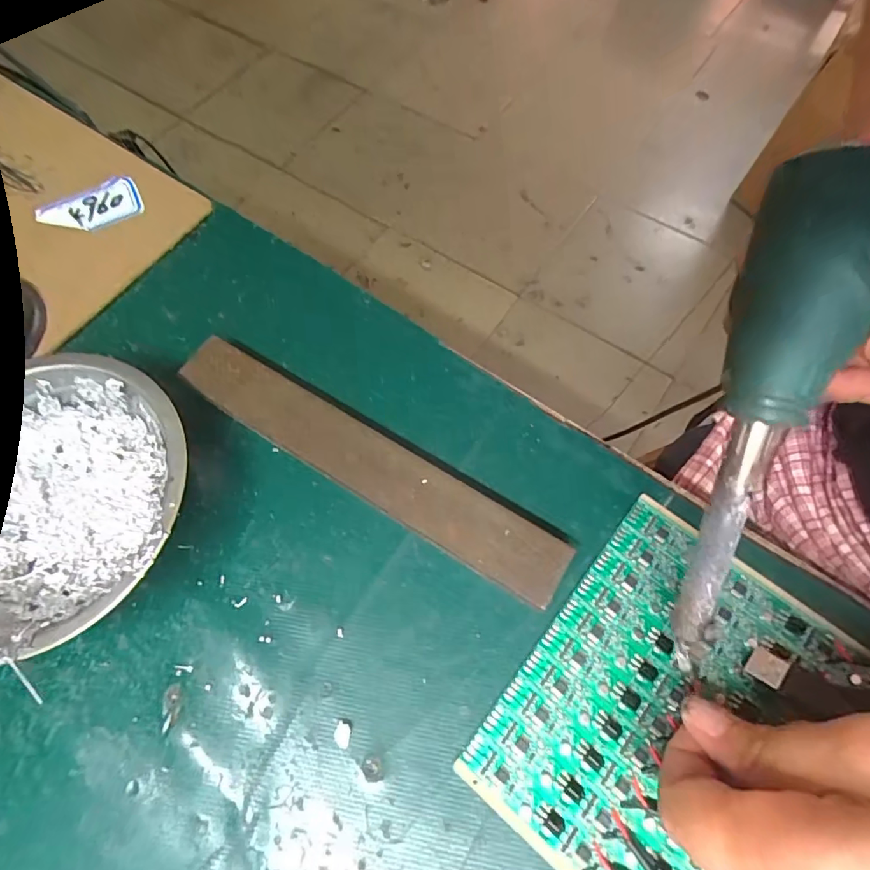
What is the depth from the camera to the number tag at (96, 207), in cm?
29.6
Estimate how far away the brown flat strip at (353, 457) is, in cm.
23.3
